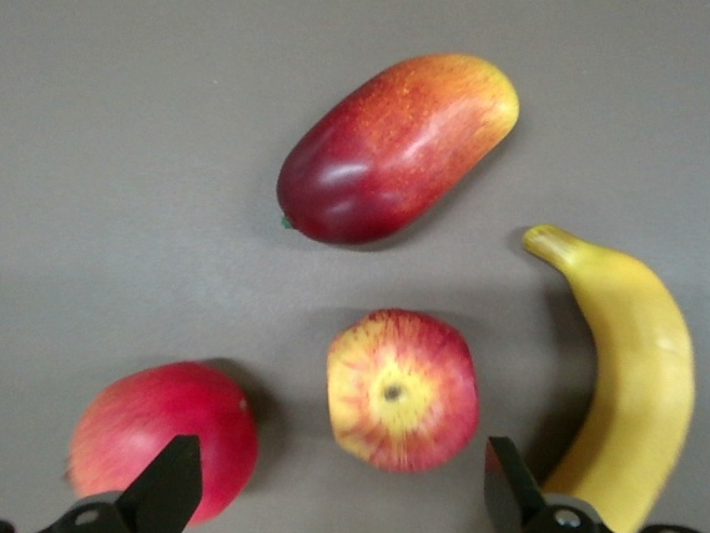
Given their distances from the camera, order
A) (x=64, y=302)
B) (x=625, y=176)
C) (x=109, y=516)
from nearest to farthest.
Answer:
1. (x=109, y=516)
2. (x=625, y=176)
3. (x=64, y=302)

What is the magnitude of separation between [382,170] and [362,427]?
0.349 feet

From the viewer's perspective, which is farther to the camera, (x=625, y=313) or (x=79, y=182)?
(x=79, y=182)

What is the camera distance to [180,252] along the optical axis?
26.9 cm

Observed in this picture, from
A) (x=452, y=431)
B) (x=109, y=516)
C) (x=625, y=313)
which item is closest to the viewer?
(x=109, y=516)

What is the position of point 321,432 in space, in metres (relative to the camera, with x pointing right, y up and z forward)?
(-0.018, -0.089, 0.257)

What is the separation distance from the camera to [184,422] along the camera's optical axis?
20.1 centimetres

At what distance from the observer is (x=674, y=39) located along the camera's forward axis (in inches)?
9.95

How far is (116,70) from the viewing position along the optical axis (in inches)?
10.97

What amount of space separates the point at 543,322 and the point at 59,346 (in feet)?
0.870

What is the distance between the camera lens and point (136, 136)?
10.84 inches

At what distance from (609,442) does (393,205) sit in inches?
5.70

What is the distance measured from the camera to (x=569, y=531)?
0.098 metres

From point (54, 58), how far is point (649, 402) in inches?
14.09

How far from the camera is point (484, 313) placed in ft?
0.832

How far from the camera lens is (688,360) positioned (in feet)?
0.687

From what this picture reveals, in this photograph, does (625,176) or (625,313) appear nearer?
(625,313)

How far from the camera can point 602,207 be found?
0.251 meters

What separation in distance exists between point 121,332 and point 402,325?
0.165 m

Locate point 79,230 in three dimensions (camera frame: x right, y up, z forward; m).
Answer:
(-0.154, 0.020, 0.275)

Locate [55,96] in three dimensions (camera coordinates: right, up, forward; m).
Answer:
(-0.169, 0.096, 0.281)

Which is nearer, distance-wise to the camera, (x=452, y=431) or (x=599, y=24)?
(x=452, y=431)

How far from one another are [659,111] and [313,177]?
18.9cm
